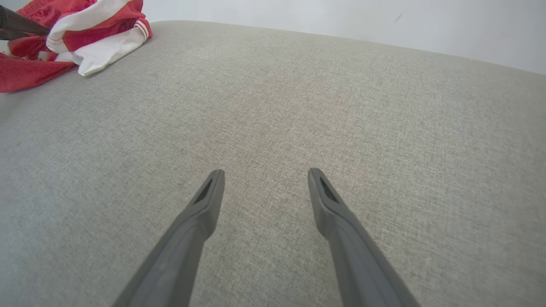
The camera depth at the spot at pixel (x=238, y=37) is 11.7 inches.
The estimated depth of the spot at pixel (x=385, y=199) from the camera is 4.8 inches.
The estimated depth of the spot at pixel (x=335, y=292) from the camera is 3.9 inches.
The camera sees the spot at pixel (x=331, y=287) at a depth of 4.0 inches.
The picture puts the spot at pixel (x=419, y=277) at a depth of 3.9 inches.
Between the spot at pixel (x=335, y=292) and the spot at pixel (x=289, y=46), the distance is 10.8 inches.
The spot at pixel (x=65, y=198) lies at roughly 6.0 inches from the camera.
